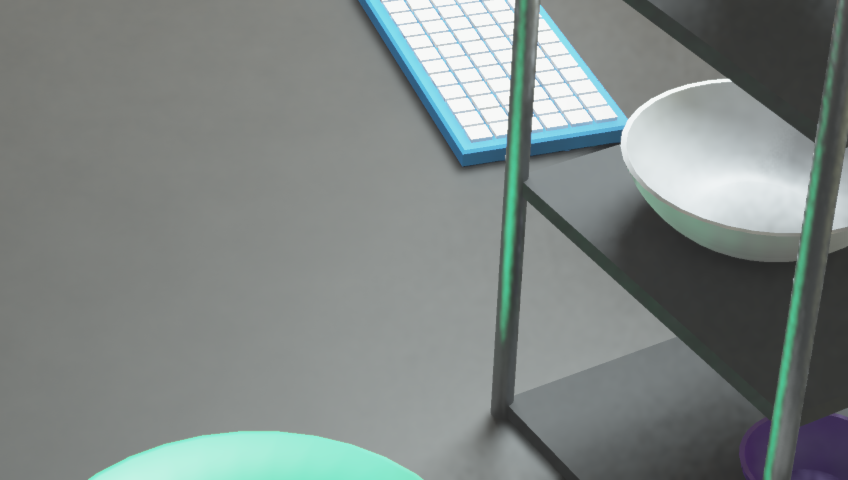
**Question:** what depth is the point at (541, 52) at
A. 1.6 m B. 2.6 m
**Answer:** A

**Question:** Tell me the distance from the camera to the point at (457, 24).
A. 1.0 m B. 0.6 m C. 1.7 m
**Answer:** C

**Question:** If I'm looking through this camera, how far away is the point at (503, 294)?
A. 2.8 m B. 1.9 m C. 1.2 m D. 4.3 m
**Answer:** C

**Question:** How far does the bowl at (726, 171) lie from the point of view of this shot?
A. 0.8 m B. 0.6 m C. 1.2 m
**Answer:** C

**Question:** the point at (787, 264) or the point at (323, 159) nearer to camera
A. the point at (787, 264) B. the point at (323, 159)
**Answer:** A

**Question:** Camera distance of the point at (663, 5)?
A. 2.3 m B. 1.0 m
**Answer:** B

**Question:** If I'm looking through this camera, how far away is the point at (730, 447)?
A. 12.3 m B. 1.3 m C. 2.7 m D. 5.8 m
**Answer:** B

